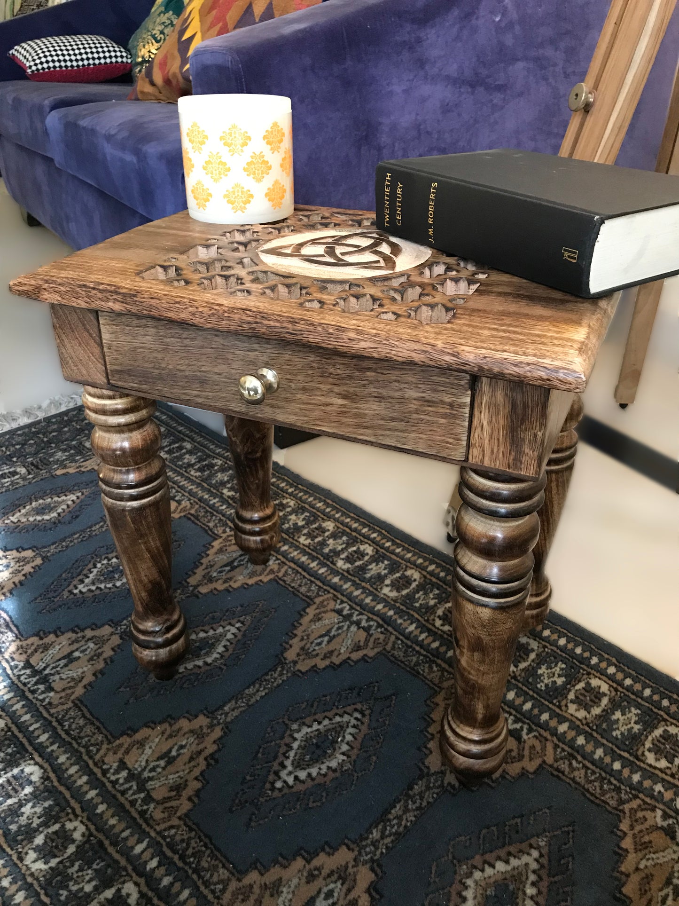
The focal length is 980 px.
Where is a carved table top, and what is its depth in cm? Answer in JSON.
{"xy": [337, 296], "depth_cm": 77.2}
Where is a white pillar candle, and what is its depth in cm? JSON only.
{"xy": [237, 157], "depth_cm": 92.5}
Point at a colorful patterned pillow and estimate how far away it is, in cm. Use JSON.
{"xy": [72, 58], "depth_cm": 274.5}
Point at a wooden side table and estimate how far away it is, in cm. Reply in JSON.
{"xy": [338, 384], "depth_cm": 76.8}
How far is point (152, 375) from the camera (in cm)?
84.0
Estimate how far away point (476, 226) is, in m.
0.827
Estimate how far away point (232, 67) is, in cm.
117.2
